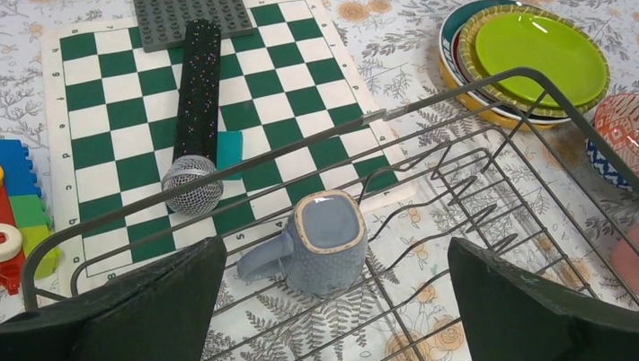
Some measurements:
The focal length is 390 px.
Please tell me the depth of the dish rack @ <424, 103> as seen from the camera. Report lengths in cm. -> 31.2
How far is the point at <395, 303> from where the picture was taken in cm? -> 33.3
What's the distance to the point at <514, 251> from the camera position in cm? -> 36.3
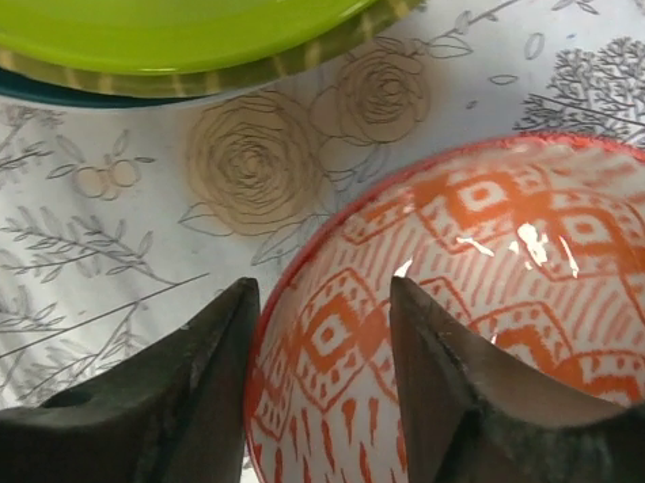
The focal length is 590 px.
Please tell me the depth of the point at <160, 334> as seen from the camera. Report lengths in cm. -> 18.5
How far is the point at <570, 49> from where the picture was taken in cm? -> 16.2
What's the distance to the point at <230, 430> from the camera position in cm? -> 10.3
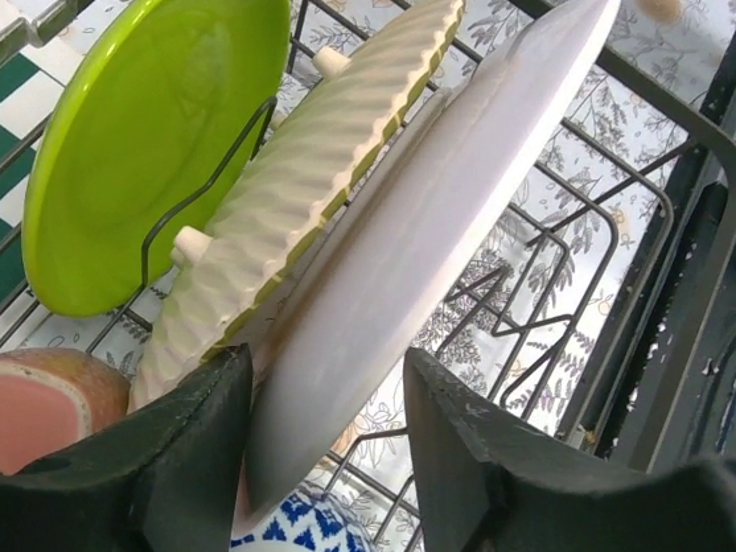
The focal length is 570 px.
Please tell me the depth of the point at <353, 390> as seen from the camera. Report lengths in cm. -> 10.6
How far is the white plate @ <432, 217> from where the picture was taken in cm? -> 10.7
What's the distance to the pink mug @ <9, 408> from the camera position in cm? -> 14.4
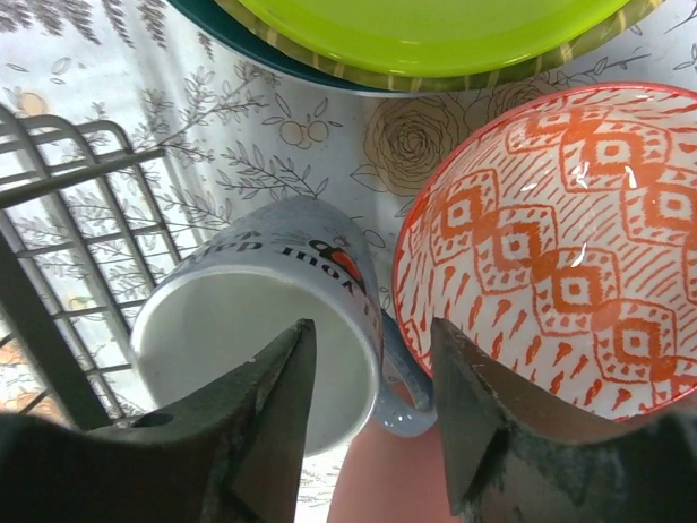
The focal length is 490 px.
Please tell me the depth of the point at <298, 246> as seen from the camera. Report lengths in cm. -> 13.3
How far is the small grey cup @ <241, 320> from where the picture was taken in cm? -> 16.6
What's the distance to the point at <94, 512> from the camera position in cm? -> 4.3
